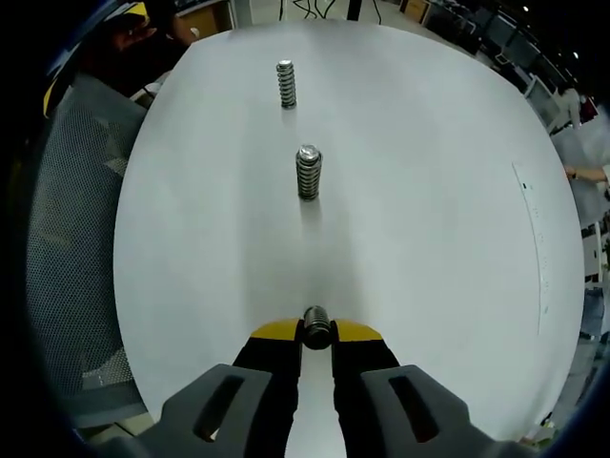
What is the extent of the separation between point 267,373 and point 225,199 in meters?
0.144

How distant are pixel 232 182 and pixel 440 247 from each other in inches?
7.81

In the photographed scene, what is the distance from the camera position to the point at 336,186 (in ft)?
0.549

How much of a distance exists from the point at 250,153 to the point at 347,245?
12.2 cm

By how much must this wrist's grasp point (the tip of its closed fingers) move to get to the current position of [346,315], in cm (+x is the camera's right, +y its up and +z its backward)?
(2.1, -0.2, -1.9)

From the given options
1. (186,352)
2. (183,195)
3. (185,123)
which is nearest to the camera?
(186,352)

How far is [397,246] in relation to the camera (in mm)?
157

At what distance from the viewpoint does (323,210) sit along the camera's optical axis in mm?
162

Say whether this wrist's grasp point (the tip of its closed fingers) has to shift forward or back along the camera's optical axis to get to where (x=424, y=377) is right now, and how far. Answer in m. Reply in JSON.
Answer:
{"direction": "back", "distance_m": 0.078}

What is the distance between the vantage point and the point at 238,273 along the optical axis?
0.486 ft

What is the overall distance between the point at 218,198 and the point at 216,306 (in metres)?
0.092

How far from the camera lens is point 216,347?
0.436 ft

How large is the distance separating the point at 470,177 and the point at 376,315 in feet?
0.628

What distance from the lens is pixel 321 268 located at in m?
0.152

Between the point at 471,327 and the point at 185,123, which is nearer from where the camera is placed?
the point at 471,327

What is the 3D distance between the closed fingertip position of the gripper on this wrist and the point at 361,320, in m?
0.039

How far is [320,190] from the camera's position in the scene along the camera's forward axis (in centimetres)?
16.6

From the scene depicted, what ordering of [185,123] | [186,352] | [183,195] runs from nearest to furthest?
[186,352] → [183,195] → [185,123]

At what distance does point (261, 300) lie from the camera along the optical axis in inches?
5.69

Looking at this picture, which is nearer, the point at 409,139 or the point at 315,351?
the point at 315,351

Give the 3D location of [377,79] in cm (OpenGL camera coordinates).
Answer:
(8.9, 21.0, -20.9)

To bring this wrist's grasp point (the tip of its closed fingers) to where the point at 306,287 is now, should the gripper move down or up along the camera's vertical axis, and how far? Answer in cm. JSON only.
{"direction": "up", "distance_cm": 2.0}

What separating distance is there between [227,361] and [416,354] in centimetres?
16.2

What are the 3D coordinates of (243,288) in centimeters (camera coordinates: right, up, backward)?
(-5.5, -4.4, -14.6)

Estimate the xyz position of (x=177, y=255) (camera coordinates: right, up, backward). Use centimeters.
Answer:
(-12.1, -2.1, -14.9)

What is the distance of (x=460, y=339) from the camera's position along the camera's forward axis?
0.139m
